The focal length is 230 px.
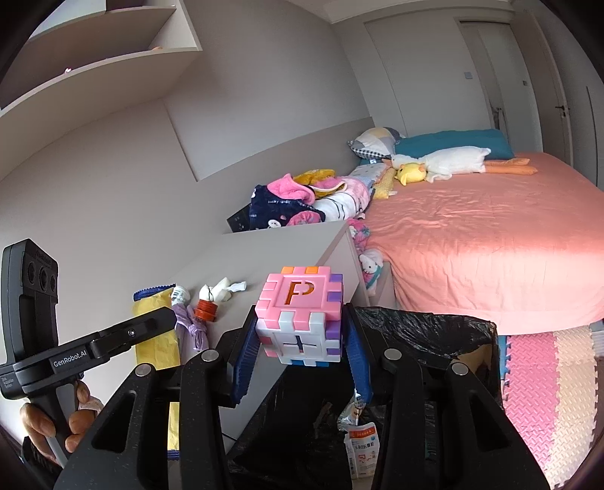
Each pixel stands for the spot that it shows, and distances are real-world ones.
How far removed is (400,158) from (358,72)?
66.29 inches

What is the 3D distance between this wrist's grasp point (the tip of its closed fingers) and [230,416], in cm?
24.8

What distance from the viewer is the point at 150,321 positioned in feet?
0.440

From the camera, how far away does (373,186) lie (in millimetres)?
1387

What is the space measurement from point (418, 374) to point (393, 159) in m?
1.838

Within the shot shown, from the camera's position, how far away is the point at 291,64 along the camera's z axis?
118.5cm

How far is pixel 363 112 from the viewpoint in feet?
7.416

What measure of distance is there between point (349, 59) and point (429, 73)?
1015 mm

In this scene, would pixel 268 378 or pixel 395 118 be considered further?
pixel 395 118

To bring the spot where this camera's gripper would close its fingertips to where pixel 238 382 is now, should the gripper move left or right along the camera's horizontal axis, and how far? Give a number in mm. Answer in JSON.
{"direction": "left", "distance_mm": 23}

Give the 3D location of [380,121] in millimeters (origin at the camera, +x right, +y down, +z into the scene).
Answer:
(994, -1684, 2498)

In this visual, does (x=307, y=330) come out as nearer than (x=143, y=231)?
Yes

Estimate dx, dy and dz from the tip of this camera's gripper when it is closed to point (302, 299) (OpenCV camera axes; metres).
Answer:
(-0.001, -0.016, -0.026)

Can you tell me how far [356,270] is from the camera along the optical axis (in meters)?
0.581

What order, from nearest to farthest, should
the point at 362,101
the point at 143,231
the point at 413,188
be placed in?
the point at 143,231, the point at 413,188, the point at 362,101

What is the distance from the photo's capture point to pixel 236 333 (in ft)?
0.310

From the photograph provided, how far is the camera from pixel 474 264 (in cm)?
68.0

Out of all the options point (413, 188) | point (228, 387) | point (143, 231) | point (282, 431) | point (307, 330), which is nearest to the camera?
point (228, 387)

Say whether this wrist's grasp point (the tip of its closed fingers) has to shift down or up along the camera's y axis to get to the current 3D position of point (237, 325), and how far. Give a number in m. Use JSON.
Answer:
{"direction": "down", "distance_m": 0.080}

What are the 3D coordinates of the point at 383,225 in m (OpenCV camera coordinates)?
(0.376, -0.131, 1.028)

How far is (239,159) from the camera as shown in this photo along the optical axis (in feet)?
2.931

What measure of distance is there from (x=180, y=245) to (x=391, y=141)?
1.871 m

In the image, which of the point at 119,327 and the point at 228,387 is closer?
the point at 228,387

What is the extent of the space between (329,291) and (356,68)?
3.184 m

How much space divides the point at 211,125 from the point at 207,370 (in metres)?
0.948

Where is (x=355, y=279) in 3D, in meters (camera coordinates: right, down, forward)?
(0.135, 0.067, 0.583)

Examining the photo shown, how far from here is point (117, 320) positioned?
1.634 ft
